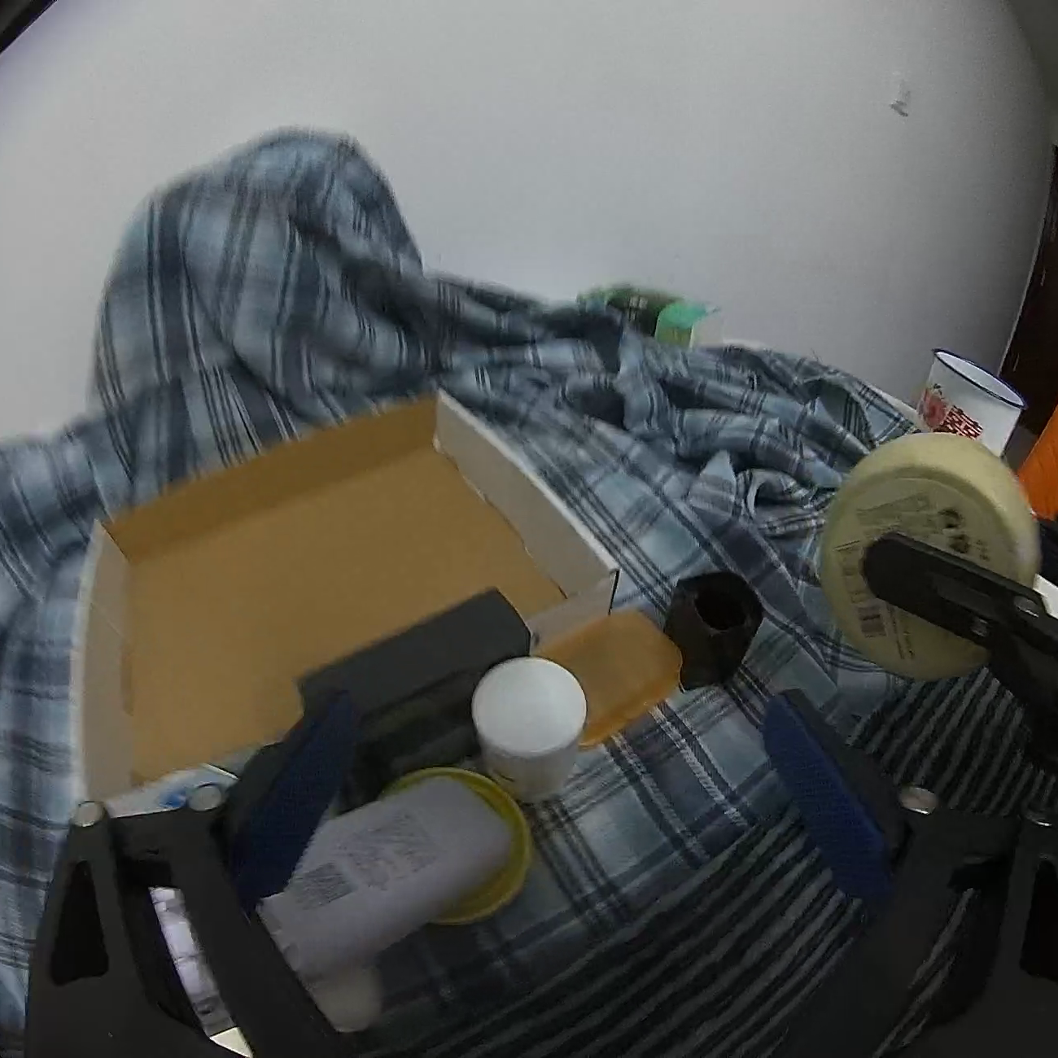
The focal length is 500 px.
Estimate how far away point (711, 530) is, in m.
0.26
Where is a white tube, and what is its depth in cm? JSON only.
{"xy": [393, 855], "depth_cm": 11.2}
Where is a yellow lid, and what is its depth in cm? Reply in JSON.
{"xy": [499, 847], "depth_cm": 13.4}
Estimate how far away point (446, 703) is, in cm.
14.5
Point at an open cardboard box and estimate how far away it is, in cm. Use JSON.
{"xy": [303, 570], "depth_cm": 24.3}
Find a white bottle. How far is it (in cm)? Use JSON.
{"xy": [531, 717], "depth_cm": 13.4}
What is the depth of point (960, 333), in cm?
138.8
